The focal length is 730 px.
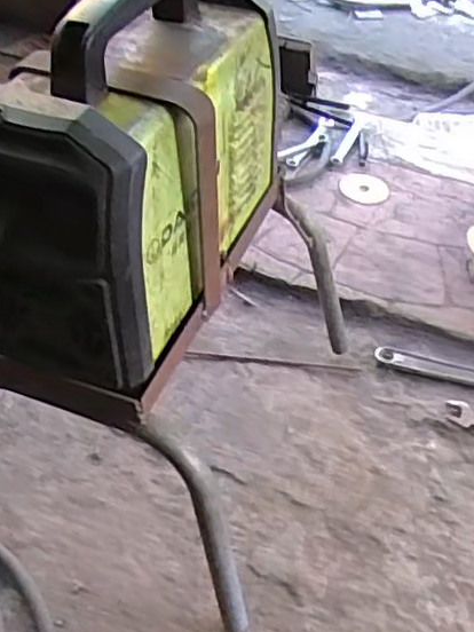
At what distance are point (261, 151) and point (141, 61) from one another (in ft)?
0.53

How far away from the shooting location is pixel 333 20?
175.2 cm

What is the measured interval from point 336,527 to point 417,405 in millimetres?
195

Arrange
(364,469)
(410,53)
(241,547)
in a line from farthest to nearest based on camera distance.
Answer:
(410,53) > (364,469) > (241,547)

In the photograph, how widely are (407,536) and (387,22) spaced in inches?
54.98

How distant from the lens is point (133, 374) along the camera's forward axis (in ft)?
1.69

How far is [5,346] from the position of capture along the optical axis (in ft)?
1.74

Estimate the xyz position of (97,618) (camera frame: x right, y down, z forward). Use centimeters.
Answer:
(-12.2, 26.6, 65.1)

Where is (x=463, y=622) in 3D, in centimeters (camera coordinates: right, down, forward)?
(20.8, 28.1, 67.1)

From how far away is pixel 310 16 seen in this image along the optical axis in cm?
176.0

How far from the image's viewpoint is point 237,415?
0.81 meters

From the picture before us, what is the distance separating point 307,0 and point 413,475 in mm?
1380

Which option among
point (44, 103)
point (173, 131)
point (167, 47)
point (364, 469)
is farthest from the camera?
point (364, 469)

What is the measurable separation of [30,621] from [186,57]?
1.601ft

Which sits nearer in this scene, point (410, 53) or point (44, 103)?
point (44, 103)

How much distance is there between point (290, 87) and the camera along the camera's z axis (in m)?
1.23

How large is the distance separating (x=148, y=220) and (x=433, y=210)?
2.437 ft

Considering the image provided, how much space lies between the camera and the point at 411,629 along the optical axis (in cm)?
66.4

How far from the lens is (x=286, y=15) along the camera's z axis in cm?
172.7

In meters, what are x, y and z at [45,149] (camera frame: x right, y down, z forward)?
(-0.106, -0.092, 0.403)

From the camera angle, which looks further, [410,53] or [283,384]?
[410,53]

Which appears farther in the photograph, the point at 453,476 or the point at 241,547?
the point at 453,476

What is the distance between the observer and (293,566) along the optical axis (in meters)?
0.70
